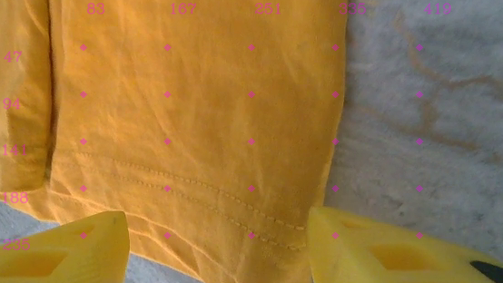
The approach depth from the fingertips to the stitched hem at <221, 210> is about 19 millimetres.
